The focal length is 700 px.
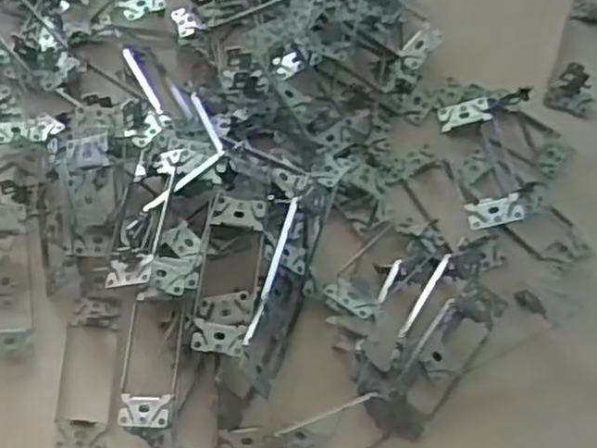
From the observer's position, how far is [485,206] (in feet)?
1.764

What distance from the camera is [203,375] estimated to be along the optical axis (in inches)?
17.90

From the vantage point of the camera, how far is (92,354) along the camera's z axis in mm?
449

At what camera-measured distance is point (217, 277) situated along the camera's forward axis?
49.0cm

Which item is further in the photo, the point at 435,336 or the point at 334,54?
the point at 334,54

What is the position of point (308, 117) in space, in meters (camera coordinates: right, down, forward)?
(0.003, -0.073, 0.541)

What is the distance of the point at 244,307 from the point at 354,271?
0.091 metres

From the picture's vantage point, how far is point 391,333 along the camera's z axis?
1.568 ft

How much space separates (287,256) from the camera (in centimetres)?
48.2

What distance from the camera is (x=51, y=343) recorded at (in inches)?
17.42

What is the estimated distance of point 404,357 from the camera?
47.5cm

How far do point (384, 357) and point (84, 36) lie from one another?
0.328m

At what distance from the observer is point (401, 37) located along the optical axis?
603 mm

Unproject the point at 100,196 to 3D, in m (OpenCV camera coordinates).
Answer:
(-0.136, -0.019, 0.477)

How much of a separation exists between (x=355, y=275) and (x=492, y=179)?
0.417 feet

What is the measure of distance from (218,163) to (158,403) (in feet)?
0.545

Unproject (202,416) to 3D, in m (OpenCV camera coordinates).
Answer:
(-0.061, 0.126, 0.446)

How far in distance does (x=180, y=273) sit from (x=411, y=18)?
0.954 ft

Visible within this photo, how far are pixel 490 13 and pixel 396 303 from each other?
0.892 feet
